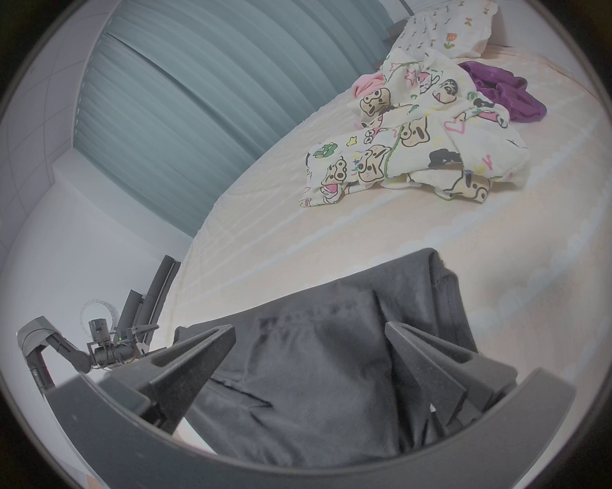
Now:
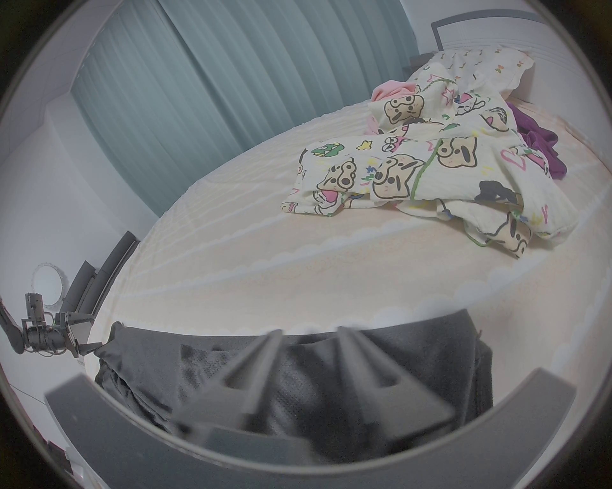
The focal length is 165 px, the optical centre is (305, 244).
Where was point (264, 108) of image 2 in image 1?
[263, 115]
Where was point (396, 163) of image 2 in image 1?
[371, 154]
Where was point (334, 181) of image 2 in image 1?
[332, 177]
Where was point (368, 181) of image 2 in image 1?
[356, 171]
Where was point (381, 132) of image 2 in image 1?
[364, 125]
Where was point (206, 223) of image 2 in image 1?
[242, 230]
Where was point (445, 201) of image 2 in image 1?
[409, 174]
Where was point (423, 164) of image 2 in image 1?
[390, 150]
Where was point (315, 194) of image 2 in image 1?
[321, 189]
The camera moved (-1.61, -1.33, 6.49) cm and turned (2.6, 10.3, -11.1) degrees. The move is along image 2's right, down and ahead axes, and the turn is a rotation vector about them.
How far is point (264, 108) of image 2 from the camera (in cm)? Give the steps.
Same point in image 1: (263, 115)
Lens distortion: too large to triangulate
Estimated depth ≈ 104.3 cm
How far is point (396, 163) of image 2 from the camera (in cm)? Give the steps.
Same point in image 1: (371, 154)
Lens distortion: too large to triangulate
Estimated depth ≈ 12.8 cm
